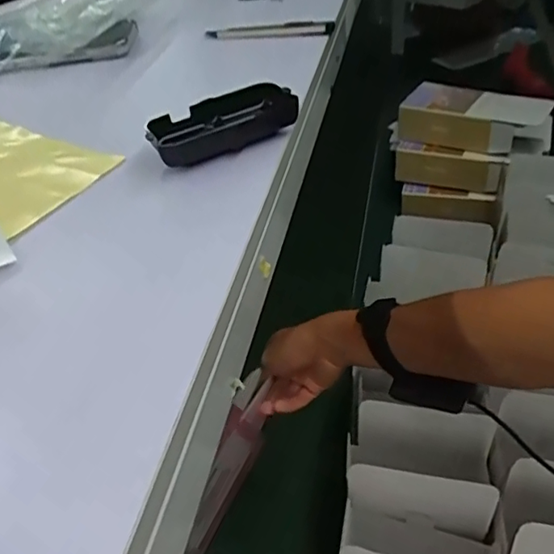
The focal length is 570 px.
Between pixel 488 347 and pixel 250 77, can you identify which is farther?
pixel 250 77

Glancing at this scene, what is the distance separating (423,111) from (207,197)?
2.200 feet

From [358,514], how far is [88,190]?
1.148ft

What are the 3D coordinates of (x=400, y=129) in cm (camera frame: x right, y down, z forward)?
(22.4, -26.6, 102.1)

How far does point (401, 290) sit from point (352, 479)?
0.926 ft

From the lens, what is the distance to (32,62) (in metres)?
0.595

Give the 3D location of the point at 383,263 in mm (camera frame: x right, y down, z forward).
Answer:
(127, -16, 678)

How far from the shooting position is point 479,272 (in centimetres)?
64.5

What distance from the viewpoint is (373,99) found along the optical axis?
112.9 centimetres

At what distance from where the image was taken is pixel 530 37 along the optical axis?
165.4 cm

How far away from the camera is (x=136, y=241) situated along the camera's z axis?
0.366m

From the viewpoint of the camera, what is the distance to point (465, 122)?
0.920 meters

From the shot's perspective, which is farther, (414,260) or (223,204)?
(414,260)

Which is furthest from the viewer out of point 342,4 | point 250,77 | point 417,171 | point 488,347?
point 417,171

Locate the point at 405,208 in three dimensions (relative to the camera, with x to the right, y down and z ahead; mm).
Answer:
(239, -127, 1054)

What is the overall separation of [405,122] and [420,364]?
2.140 ft

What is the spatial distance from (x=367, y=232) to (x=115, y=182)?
2.202 ft

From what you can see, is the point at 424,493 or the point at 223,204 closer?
the point at 223,204

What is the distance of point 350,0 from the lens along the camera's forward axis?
2.390 ft

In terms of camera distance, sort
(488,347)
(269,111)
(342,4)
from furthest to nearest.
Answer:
(342,4) → (269,111) → (488,347)

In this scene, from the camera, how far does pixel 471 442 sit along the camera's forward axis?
492 mm

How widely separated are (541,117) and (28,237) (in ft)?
3.217

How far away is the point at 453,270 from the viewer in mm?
652
